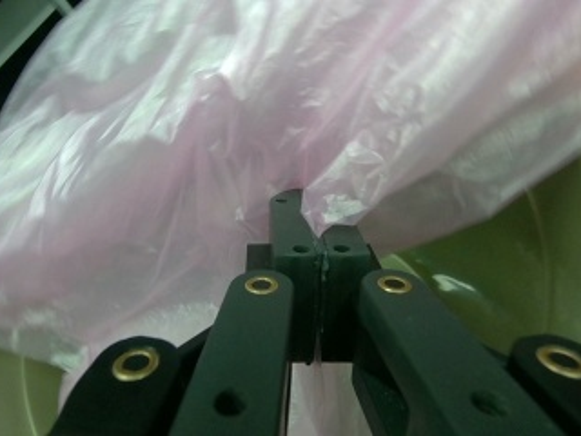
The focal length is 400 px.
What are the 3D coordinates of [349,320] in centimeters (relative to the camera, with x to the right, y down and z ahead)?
(1.3, 2.3, 8.9)

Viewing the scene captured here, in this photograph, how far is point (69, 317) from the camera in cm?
17.1

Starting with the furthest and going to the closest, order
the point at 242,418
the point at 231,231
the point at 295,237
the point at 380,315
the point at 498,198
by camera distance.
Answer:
the point at 231,231, the point at 498,198, the point at 295,237, the point at 380,315, the point at 242,418

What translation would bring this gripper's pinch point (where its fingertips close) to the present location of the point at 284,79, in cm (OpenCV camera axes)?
(-0.6, -5.4, 1.8)

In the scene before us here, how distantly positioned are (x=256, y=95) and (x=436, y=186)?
0.065 metres

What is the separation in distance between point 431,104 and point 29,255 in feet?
0.512

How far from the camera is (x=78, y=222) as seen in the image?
151 millimetres

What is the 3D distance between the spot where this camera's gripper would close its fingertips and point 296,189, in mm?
31

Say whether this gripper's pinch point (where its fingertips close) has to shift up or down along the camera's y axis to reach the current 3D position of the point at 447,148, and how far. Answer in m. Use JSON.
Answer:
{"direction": "up", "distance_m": 0.026}

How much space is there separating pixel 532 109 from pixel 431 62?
0.033m

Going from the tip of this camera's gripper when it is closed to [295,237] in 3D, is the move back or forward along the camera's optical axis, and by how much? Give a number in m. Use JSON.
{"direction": "back", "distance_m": 0.020}

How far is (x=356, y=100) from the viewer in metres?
0.112

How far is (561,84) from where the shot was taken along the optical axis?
4.10 inches

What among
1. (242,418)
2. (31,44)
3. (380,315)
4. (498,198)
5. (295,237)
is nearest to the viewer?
(242,418)

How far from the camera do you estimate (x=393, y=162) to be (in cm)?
10.1

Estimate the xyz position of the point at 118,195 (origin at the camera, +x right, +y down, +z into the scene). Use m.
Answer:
(-0.068, -0.009, 0.152)

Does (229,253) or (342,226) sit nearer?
(342,226)

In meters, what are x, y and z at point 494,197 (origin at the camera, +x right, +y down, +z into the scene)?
(0.064, -0.007, 0.126)

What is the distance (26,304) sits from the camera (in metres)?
0.164

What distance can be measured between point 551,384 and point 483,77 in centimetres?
7.1

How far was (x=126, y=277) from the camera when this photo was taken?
16.6 centimetres

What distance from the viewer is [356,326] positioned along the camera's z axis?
3.33 inches

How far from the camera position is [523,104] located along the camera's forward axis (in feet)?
0.343

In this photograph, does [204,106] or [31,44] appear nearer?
[204,106]

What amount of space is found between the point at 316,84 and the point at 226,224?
6.3 cm

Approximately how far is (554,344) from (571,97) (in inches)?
3.00

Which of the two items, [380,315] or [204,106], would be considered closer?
[380,315]
